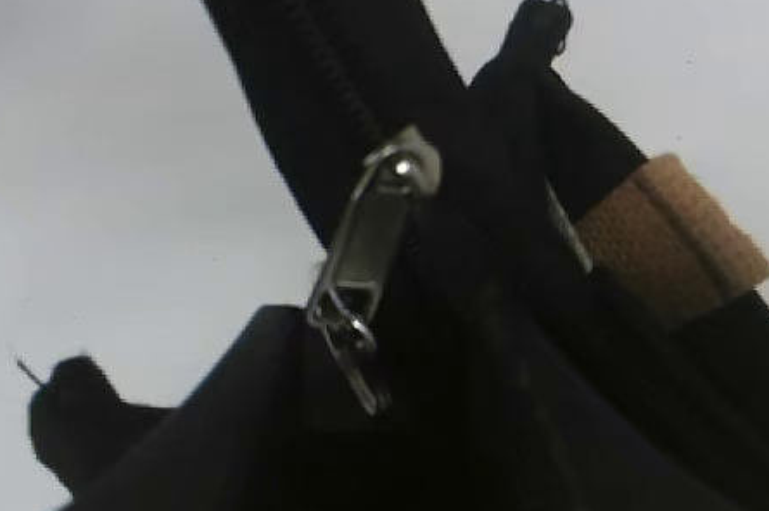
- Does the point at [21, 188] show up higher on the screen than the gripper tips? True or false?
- True
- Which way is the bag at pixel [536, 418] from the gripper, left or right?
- Right
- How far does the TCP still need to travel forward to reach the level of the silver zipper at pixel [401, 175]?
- 6 millimeters
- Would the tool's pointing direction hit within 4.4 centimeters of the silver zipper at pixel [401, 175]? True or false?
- True
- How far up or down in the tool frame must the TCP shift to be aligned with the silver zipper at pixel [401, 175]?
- 28 millimeters up
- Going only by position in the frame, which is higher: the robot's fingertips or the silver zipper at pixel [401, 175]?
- The silver zipper at pixel [401, 175]
